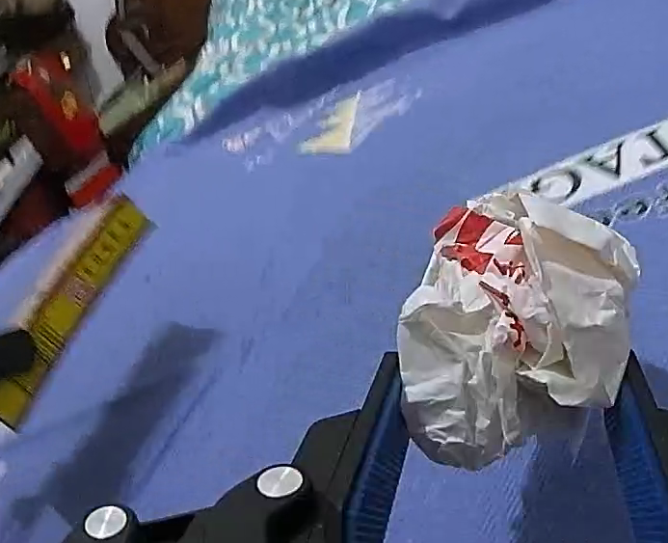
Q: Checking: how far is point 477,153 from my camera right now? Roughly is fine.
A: Roughly 293mm from the viewpoint.
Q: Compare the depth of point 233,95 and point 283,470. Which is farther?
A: Point 233,95 is more distant.
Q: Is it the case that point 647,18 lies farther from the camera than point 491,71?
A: No.
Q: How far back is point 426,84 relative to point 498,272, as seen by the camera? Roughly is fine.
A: Approximately 313mm.
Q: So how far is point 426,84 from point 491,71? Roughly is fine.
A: Somewhere around 59mm.
